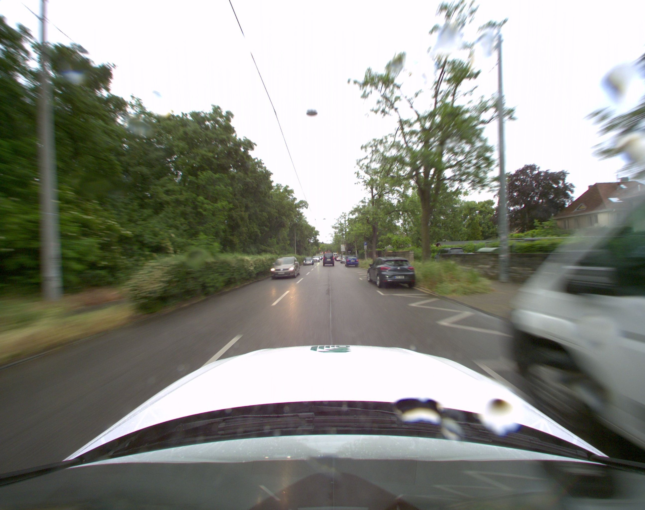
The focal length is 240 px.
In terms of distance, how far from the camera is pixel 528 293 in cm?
246

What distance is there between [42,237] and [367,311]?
43.3ft

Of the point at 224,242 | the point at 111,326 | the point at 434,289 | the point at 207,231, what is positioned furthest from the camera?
the point at 224,242

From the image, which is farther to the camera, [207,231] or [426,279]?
[207,231]

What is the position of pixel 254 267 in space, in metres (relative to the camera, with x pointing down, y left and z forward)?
(0.89, 4.81, 15.93)

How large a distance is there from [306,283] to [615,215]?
477 inches

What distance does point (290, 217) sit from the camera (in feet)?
167

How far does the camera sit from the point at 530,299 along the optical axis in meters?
2.41

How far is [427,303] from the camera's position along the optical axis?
7.51 metres

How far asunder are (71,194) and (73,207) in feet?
2.27

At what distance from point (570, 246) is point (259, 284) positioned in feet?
43.3

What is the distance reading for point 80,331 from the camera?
508cm

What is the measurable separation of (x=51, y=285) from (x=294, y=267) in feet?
38.7

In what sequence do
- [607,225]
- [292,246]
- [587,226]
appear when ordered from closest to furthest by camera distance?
[607,225] < [587,226] < [292,246]

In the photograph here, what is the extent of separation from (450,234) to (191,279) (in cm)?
4201

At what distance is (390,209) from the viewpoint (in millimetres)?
28621

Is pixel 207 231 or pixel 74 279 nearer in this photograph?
pixel 74 279

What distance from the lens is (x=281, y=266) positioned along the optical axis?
17.6 meters

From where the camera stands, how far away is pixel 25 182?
419 inches

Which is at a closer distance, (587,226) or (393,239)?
(587,226)

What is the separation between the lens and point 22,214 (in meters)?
8.81

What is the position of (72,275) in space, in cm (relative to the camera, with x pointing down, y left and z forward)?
(90, 1060, 1004)

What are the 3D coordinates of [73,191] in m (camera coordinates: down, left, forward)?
(-3.02, 12.45, 11.84)
